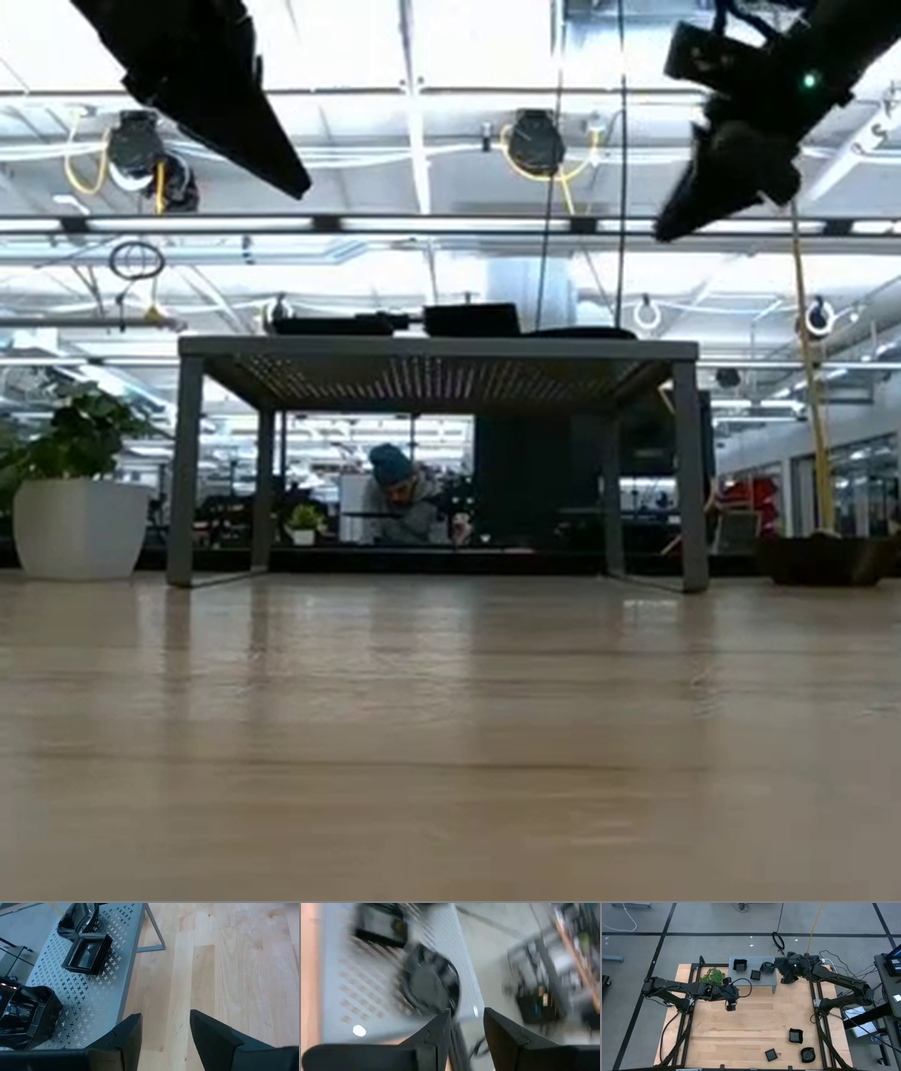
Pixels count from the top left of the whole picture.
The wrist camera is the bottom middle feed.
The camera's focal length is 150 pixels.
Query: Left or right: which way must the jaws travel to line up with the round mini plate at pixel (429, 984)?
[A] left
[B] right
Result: A
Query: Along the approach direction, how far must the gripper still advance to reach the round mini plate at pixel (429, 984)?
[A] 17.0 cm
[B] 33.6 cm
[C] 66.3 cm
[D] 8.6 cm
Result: D
